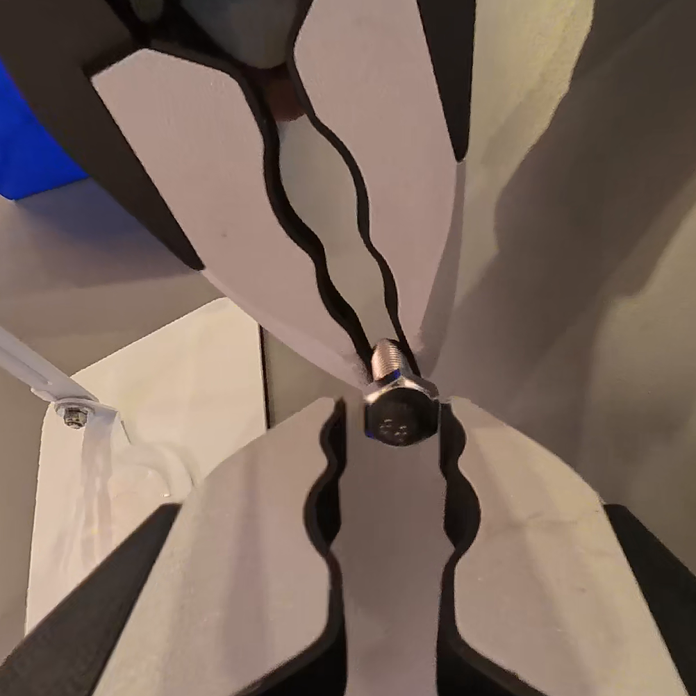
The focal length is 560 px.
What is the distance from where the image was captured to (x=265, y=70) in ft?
0.54

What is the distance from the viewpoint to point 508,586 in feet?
0.23

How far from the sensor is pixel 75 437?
33.8cm

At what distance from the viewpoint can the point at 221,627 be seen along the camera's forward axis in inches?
2.68

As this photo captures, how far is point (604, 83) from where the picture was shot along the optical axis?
0.812 ft

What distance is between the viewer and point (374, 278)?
10.65 inches

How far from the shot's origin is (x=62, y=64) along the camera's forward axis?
4.95 inches

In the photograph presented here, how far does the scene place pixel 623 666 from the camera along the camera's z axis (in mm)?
59

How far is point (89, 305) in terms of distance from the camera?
0.39 m
